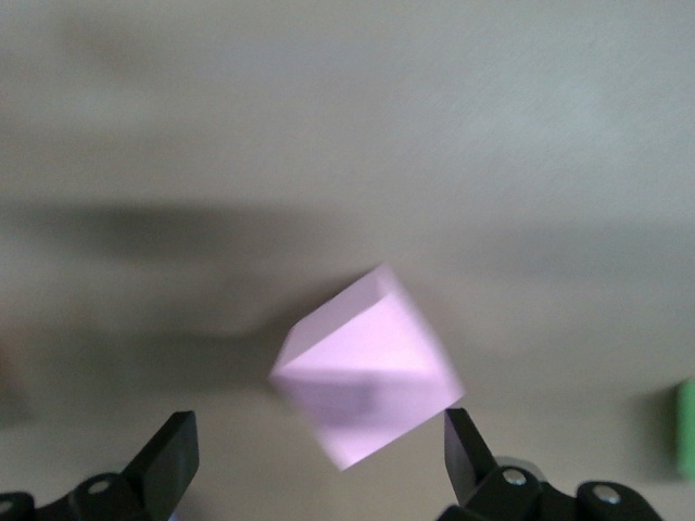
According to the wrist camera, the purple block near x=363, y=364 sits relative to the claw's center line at 15 mm up.
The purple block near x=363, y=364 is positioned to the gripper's right.
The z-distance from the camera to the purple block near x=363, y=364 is 178 mm.
